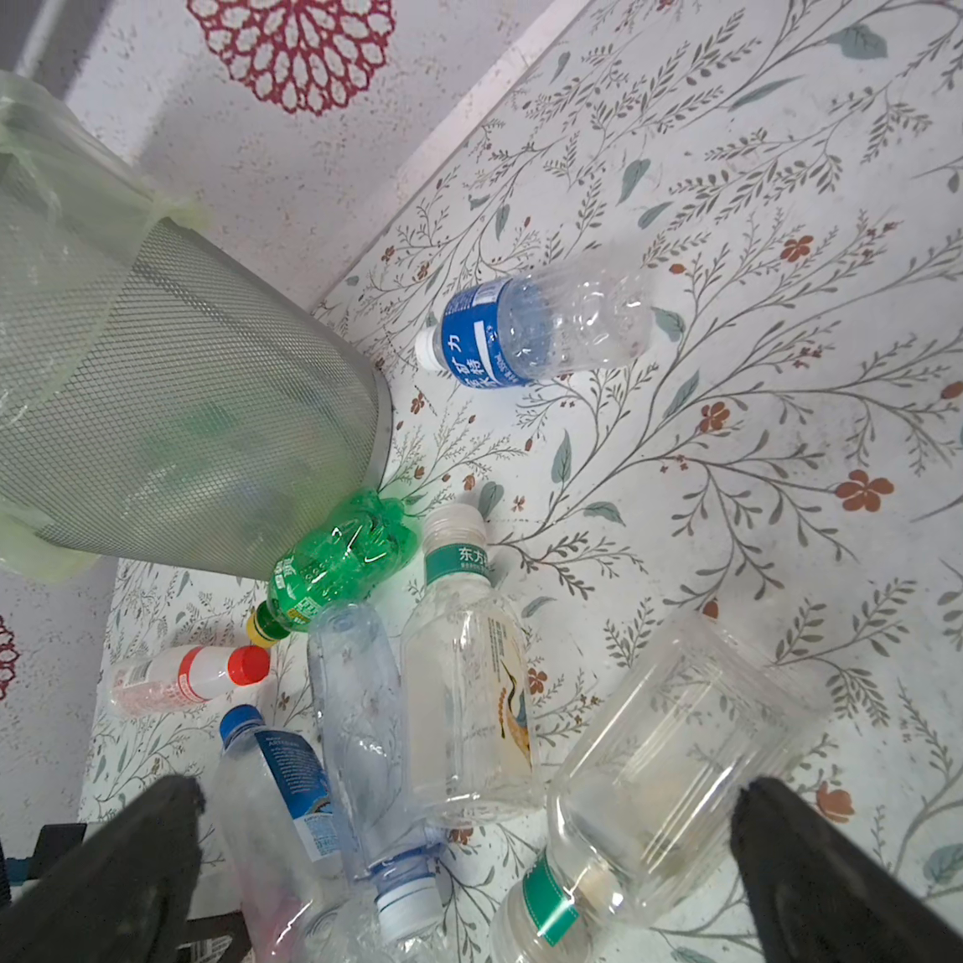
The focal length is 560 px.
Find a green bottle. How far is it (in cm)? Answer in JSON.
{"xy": [357, 550], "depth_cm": 39.3}
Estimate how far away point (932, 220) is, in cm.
25.3
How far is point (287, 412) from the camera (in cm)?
40.5
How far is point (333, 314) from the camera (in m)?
0.618
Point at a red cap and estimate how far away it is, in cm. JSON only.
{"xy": [251, 661], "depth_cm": 48.6}
